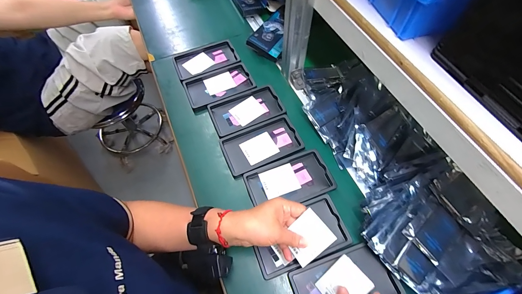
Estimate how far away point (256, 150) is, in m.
0.521
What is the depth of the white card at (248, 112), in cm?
56.9
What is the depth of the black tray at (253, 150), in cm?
52.1
